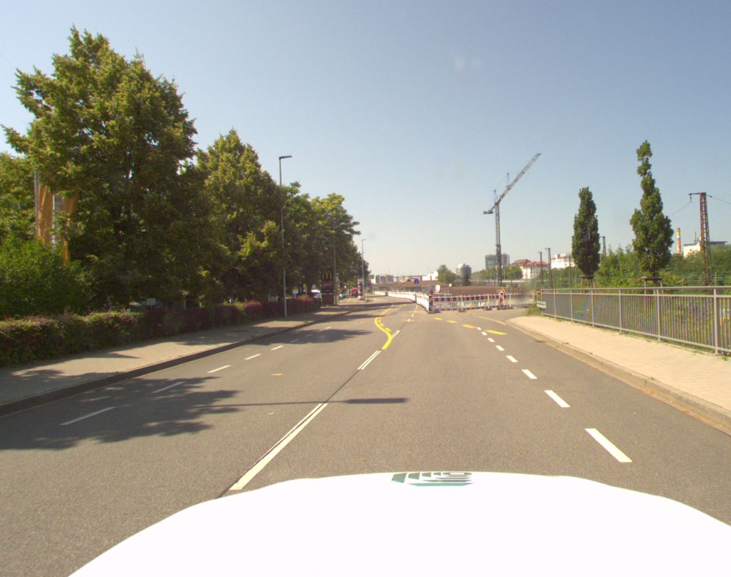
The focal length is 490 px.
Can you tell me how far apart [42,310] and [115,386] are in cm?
718

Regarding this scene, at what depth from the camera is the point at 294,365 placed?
1108 cm

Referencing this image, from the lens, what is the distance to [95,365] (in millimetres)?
11658

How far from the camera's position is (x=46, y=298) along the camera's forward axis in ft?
49.5

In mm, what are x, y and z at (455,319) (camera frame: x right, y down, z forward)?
(4693, 1555, 24531)

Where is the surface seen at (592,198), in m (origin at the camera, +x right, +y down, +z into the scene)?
(11.07, -4.31, 22.62)

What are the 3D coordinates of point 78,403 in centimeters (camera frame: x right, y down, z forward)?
(-437, 176, 827)

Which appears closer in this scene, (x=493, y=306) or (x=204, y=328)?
(x=204, y=328)

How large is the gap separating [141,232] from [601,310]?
16802 mm

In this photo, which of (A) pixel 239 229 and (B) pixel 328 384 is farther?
(A) pixel 239 229

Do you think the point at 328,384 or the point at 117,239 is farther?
the point at 117,239

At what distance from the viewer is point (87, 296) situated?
1636 centimetres

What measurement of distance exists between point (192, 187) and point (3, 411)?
12383 mm

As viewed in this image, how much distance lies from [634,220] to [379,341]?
9625mm

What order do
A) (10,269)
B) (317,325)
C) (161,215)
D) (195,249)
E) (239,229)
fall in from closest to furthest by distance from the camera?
(10,269), (161,215), (195,249), (317,325), (239,229)

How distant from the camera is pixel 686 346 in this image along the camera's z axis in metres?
9.86

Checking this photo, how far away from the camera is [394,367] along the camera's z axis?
9.91 meters

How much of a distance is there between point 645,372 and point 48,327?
13.3 m

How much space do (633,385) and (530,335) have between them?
8.24 metres

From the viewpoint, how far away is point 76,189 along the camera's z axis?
17804mm

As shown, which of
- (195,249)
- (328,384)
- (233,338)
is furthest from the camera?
(195,249)

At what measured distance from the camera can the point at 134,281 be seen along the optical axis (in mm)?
18159

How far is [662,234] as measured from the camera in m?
14.9
